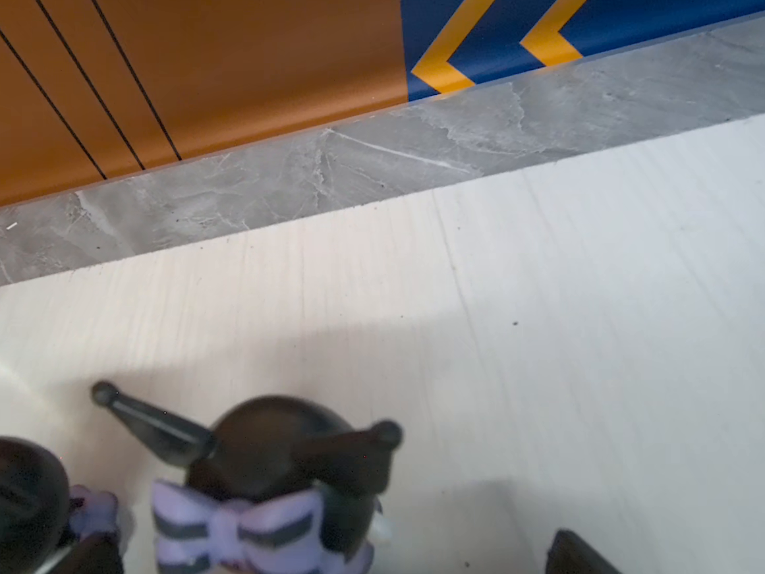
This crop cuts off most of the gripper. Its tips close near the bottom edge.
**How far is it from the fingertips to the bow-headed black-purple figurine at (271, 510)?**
3.8 centimeters

